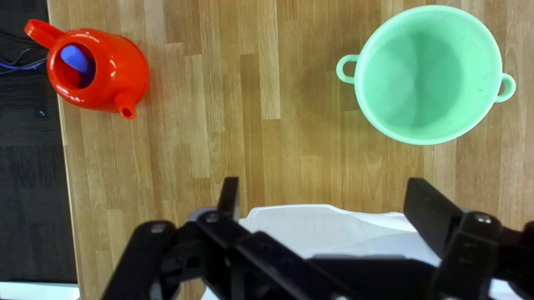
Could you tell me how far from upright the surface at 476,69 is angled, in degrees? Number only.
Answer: 19
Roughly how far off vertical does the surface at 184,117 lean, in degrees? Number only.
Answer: 90
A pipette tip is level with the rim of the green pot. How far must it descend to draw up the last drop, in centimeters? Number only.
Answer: 5.6
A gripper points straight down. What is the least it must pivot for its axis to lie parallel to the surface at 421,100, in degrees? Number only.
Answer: 88
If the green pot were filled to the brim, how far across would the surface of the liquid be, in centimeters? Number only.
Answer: 14.8
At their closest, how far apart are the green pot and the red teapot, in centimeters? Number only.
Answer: 24.5
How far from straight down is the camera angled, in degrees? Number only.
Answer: 10
